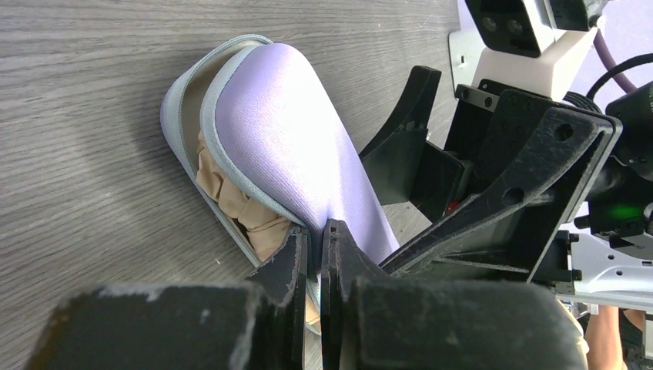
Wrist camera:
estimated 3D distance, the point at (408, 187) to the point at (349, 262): 5.5 in
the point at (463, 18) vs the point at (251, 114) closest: the point at (251, 114)
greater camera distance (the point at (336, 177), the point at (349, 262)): the point at (336, 177)
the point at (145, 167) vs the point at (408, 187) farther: the point at (408, 187)
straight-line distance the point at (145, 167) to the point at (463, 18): 25.9 in
